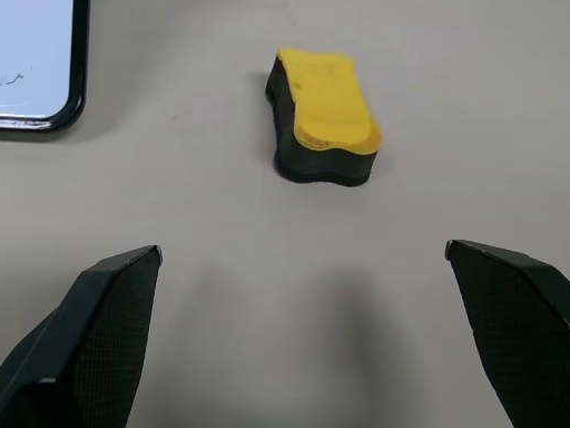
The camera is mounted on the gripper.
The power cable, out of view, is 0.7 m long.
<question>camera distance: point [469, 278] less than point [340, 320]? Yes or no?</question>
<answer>yes</answer>
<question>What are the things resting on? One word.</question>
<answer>Table</answer>
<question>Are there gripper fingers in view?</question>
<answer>Yes, two of them.</answer>
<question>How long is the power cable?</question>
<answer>The power cable is 0.7 m long.</answer>
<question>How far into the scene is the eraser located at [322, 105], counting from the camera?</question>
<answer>approximately 16.6 cm</answer>
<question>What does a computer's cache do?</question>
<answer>Stores frequently used data for quick access.</answer>
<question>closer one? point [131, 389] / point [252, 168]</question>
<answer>point [131, 389]</answer>
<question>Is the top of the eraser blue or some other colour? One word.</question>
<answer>Yellow</answer>
